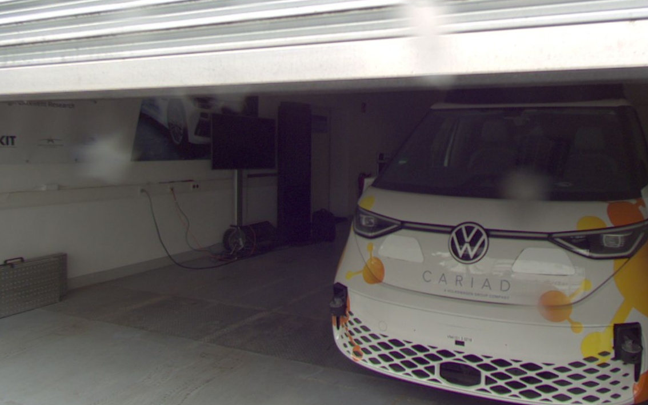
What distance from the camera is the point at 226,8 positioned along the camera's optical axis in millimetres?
1763

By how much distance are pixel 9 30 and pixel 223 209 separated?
5596mm

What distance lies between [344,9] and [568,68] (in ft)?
1.95

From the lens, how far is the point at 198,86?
1915 mm

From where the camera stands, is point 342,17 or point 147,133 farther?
point 147,133

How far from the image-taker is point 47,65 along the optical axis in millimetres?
2318

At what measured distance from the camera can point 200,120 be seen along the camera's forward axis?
1.97m

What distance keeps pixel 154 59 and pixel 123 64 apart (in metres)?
0.25

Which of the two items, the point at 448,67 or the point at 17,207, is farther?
the point at 17,207

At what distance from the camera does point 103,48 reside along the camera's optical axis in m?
2.23

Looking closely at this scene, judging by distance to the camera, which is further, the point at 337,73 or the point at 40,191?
the point at 40,191

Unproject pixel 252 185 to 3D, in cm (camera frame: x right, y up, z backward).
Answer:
(-100, 25, -839)

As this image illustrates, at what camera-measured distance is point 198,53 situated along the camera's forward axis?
2.01 m

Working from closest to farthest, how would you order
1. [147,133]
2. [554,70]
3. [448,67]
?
[554,70] → [448,67] → [147,133]

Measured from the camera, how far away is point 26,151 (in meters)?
5.58

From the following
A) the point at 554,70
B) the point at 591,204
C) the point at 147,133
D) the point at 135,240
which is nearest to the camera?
the point at 554,70

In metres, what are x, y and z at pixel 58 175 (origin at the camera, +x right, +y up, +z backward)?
(-2.59, 0.28, -5.90)

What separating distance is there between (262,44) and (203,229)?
19.7ft

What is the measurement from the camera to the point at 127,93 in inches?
83.4

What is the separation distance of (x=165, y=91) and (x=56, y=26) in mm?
549

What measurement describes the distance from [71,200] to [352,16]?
17.0ft

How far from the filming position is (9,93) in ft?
8.18

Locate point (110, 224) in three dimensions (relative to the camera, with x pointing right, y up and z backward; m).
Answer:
(-2.29, -0.21, -6.46)
